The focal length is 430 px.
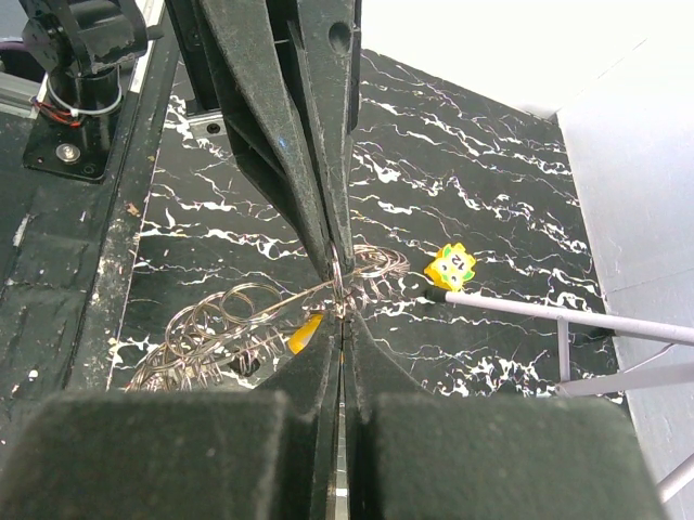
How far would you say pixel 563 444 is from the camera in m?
0.031

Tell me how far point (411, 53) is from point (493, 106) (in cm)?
18.1

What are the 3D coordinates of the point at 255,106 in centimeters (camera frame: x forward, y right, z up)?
(13.8, -3.0, 5.2)

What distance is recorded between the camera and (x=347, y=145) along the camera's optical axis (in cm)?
14.8

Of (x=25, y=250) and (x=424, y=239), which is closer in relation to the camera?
(x=25, y=250)

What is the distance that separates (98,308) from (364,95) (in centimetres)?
46.1

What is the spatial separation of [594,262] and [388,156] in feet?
1.374

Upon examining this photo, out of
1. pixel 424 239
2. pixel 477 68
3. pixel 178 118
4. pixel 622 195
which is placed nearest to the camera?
pixel 178 118

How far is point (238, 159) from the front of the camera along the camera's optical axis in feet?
0.624

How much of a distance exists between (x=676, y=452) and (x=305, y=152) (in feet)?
2.336

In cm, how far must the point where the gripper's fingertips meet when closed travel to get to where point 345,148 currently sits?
6.0

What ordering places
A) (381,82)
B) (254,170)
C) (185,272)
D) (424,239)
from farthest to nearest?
(381,82), (424,239), (185,272), (254,170)

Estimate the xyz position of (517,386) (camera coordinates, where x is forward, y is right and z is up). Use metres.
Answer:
(0.561, 0.226, -0.162)

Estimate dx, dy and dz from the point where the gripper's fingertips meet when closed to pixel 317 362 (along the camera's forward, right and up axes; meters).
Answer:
(-0.054, -0.005, -0.002)

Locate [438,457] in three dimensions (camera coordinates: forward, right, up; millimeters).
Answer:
(30, 6, -14)

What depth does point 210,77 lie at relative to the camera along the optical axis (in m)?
0.174

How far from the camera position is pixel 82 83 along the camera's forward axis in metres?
0.398

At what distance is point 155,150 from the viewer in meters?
0.470

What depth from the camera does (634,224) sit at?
0.687m

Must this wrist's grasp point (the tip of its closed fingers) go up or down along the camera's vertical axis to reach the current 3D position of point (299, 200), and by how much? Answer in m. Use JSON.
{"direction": "up", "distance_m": 0.042}

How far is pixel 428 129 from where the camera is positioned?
671 mm

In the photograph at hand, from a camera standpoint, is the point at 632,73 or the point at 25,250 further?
the point at 632,73

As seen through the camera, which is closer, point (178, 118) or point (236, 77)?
point (236, 77)

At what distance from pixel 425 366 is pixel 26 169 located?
1.530 feet

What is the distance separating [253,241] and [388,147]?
26.2cm

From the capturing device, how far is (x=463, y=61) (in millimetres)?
763

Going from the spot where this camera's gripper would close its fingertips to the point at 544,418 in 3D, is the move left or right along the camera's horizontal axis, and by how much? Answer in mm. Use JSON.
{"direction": "right", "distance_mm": 16}
